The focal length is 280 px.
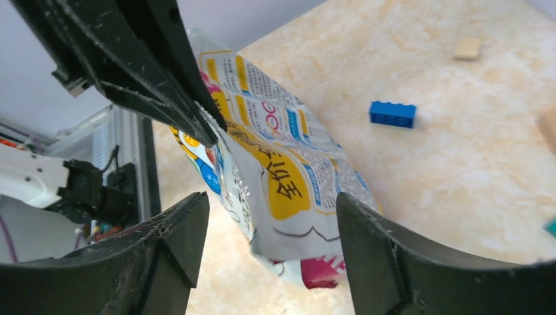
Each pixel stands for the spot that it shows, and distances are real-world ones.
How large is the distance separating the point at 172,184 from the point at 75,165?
0.526ft

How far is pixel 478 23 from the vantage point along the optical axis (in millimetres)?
453

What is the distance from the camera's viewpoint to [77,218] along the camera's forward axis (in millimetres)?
467

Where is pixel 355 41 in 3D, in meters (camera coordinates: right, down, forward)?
(0.143, -0.220, 0.527)

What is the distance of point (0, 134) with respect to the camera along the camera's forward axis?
2.145 feet

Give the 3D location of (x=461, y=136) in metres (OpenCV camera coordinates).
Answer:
(0.256, -0.032, 0.394)

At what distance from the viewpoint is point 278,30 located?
613 millimetres

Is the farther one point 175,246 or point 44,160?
point 44,160

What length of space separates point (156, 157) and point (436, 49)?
1.840ft

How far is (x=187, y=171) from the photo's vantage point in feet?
1.790

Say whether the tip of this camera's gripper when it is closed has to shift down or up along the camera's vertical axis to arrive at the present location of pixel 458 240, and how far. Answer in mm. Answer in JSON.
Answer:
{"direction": "down", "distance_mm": 79}

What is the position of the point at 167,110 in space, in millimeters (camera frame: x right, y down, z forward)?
(-71, -31, 181)

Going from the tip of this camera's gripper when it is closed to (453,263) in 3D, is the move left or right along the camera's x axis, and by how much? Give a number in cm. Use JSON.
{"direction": "right", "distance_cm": 4.4}

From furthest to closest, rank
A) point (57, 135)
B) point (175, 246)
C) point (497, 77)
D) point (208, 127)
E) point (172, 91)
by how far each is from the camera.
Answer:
1. point (57, 135)
2. point (497, 77)
3. point (208, 127)
4. point (172, 91)
5. point (175, 246)

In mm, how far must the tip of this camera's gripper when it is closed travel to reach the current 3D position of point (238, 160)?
39

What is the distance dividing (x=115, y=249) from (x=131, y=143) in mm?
627

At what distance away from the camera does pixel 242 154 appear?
0.181 meters

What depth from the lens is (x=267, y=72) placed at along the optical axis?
57.5 centimetres

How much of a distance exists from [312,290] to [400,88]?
33.8 cm

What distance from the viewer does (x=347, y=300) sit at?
365 mm

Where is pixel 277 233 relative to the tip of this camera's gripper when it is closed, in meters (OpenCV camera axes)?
(0.003, 0.023, 0.019)

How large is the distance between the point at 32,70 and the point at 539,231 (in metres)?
0.900

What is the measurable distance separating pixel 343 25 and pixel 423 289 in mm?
576

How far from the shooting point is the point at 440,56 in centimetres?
45.4

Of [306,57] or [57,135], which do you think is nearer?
[306,57]

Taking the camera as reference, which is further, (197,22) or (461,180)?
(197,22)

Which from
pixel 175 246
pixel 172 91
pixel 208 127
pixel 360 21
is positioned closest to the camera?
pixel 175 246
